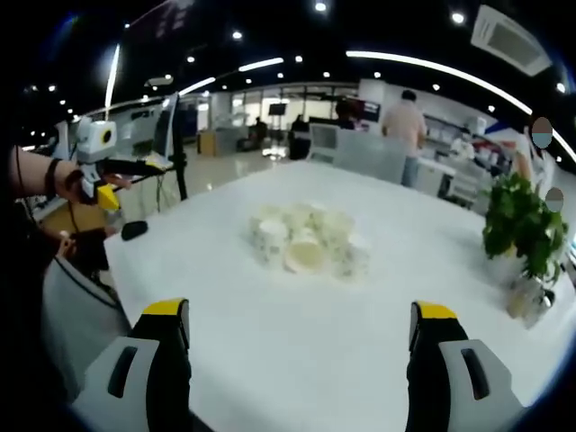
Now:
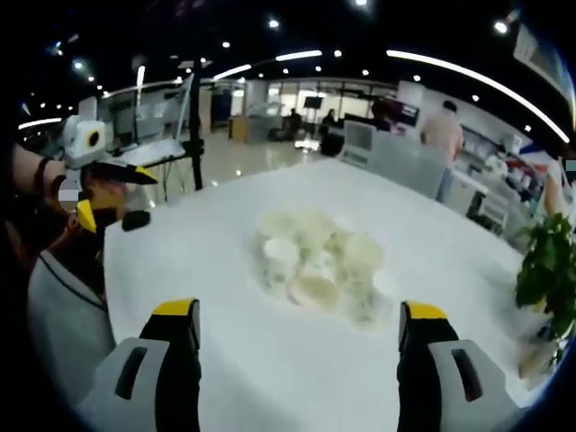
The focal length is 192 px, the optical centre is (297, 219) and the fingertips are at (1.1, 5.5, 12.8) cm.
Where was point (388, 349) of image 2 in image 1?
[373, 295]
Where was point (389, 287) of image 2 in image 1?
[361, 242]
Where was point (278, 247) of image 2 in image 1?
[271, 224]
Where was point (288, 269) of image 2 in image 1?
[281, 242]
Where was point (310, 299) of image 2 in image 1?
[301, 265]
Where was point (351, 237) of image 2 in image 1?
[327, 214]
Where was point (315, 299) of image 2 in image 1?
[305, 265]
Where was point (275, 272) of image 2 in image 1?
[271, 245]
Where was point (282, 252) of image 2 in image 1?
[274, 227]
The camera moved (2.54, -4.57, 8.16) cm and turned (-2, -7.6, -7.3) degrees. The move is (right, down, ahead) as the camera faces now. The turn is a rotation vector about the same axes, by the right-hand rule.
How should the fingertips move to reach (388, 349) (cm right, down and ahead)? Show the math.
Same point in image 1: (373, 295)
Lens distortion: too large to triangulate
Estimated depth ≈ 22.2 cm
Right of the camera ≈ 14.0 cm
Down from the camera ≈ 20.3 cm
Offset = (right, down, depth) - fingertips = (14.0, 20.3, 22.2) - (1.1, 5.5, 12.8) = (12.9, 14.8, 9.4) cm
Would the fingertips close on that exact spot? no
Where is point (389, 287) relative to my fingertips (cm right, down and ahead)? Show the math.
Same point in image 1: (361, 242)
Lens distortion: too large to triangulate
Estimated depth ≈ 23.2 cm
Right of the camera ≈ 12.6 cm
Down from the camera ≈ 9.5 cm
Offset = (right, down, depth) - fingertips = (12.6, 9.5, 23.2) - (1.1, 5.5, 12.8) = (11.5, 4.0, 10.4) cm
Would the fingertips close on that exact spot? no
